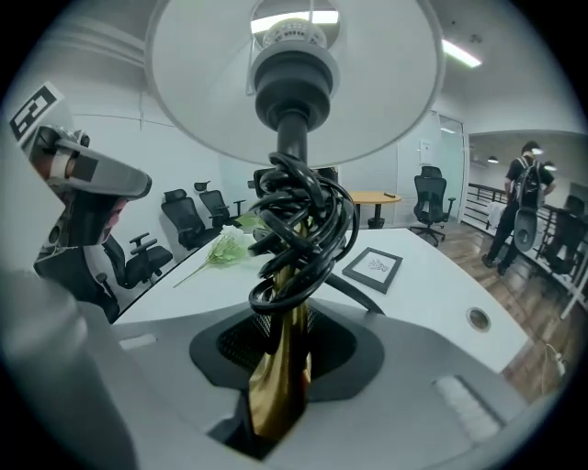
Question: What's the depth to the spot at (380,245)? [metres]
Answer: Looking through the camera, the spot at (380,245) is about 0.41 m away.

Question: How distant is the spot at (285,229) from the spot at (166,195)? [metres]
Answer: In the real scene, the spot at (166,195) and the spot at (285,229) are separated by 2.16 m, point to point.

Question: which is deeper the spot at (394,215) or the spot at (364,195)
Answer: Of the spot at (394,215) and the spot at (364,195), the more remote from the camera is the spot at (394,215).

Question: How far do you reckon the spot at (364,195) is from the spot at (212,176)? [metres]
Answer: The estimated distance from the spot at (212,176) to the spot at (364,195) is 2.59 m.

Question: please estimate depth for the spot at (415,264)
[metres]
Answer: In camera coordinates, the spot at (415,264) has a depth of 0.30 m.

